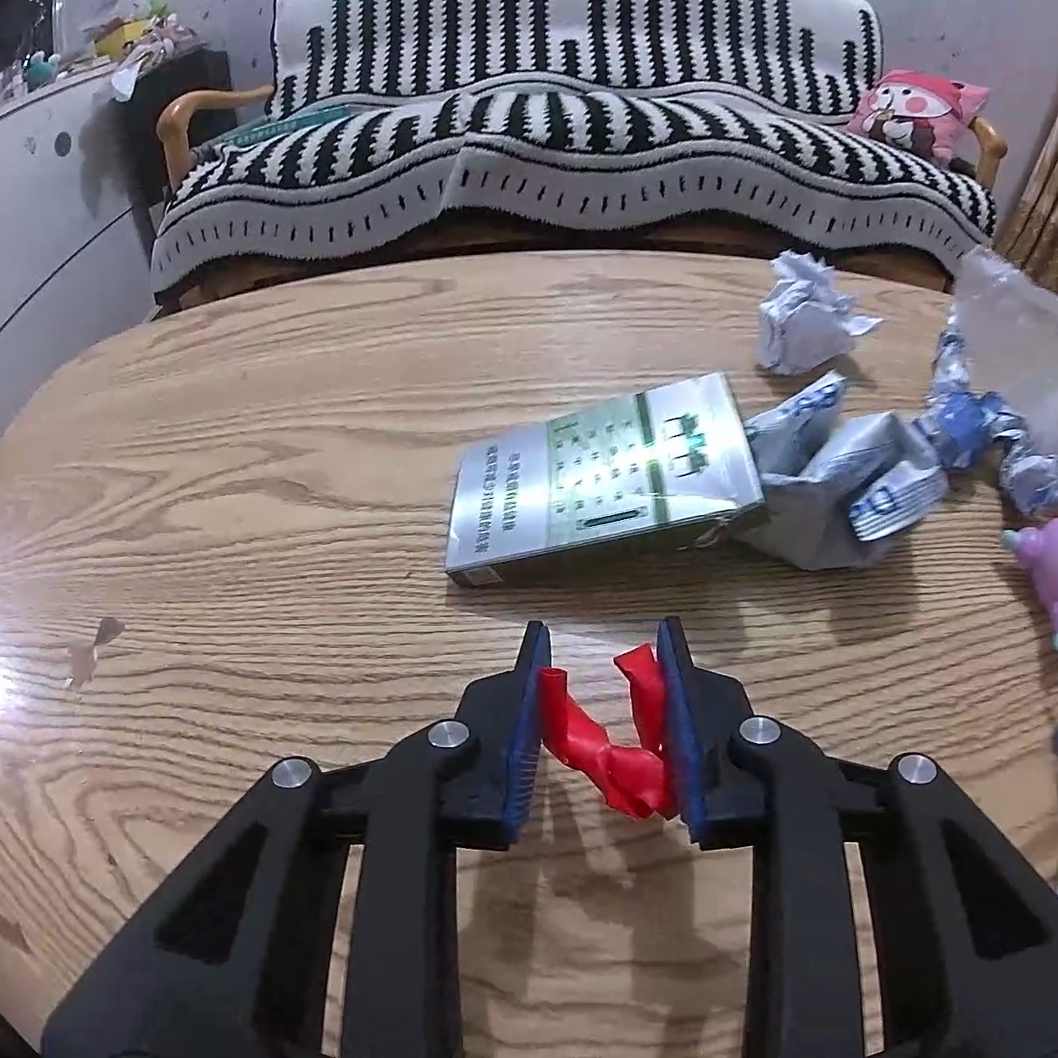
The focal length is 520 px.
Can you see a wooden table?
yes
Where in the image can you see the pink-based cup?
pink-based cup not visible
Locate the red ribbon scrap and estimate the distance from the camera (cm).
x=609, y=761, 9.4 centimetres
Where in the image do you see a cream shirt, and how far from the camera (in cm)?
no cream shirt visible
